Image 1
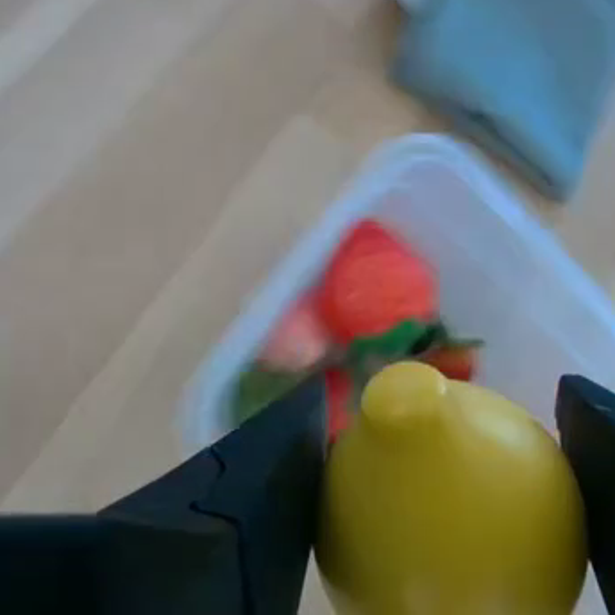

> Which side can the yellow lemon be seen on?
right
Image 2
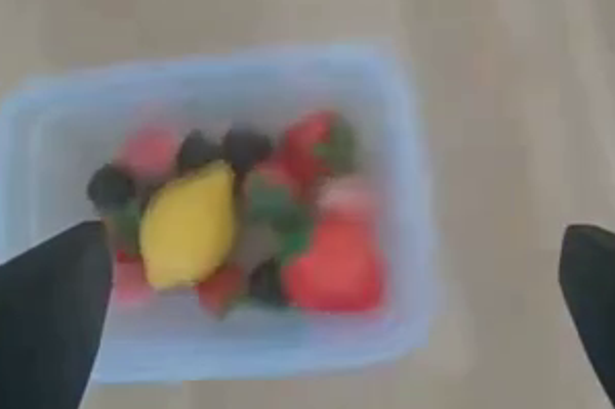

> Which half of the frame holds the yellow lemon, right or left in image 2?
left
